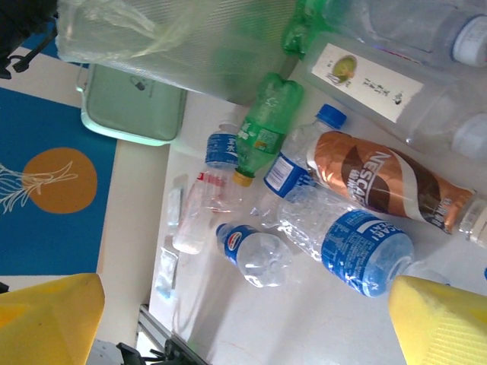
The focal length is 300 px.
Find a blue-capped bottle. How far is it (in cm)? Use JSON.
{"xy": [288, 172], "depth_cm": 33.2}
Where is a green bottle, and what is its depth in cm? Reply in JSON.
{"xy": [268, 122], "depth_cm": 38.9}
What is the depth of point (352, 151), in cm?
26.2
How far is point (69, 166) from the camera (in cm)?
73.2
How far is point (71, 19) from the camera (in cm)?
29.6
